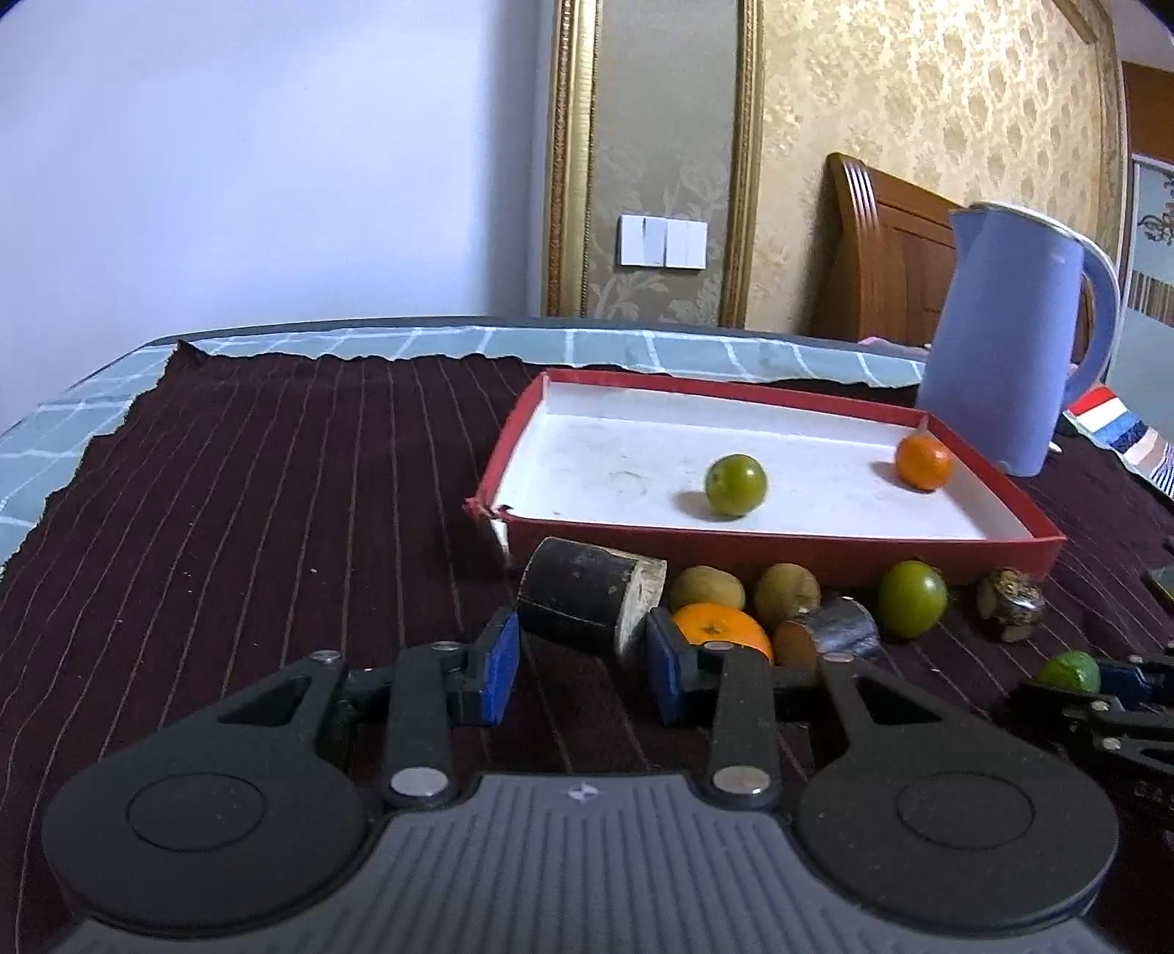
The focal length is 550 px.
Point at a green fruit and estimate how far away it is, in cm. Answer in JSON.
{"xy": [735, 481], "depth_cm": 27.9}
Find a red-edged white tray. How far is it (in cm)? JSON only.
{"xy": [605, 459], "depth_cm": 34.5}
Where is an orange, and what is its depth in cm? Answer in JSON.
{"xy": [923, 461], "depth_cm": 32.5}
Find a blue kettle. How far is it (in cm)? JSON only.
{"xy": [996, 379], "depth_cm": 36.4}
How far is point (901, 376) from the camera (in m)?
0.590
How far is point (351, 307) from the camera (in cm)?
88.0
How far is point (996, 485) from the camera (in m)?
0.297
